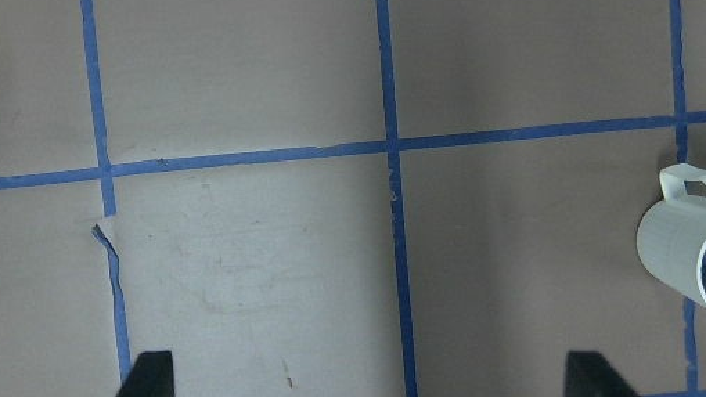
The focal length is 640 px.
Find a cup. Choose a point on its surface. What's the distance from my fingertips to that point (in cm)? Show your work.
Where the fingertips would meet: pixel (364, 366), depth ~ 16.0 cm
Cup: pixel (694, 238), depth ~ 46.1 cm
Forward = object depth - fingertip depth = 46.1 - 16.0 = 30.1 cm
Right of the fingertips ~ 26.0 cm
Down from the fingertips ~ 1.6 cm
Distance = sqrt(forward**2 + right**2 + down**2) = sqrt(30.1**2 + 26.0**2 + 1.6**2) = 39.8 cm
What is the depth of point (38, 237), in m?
0.542
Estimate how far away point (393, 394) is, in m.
0.551
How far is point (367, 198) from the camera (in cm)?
54.0
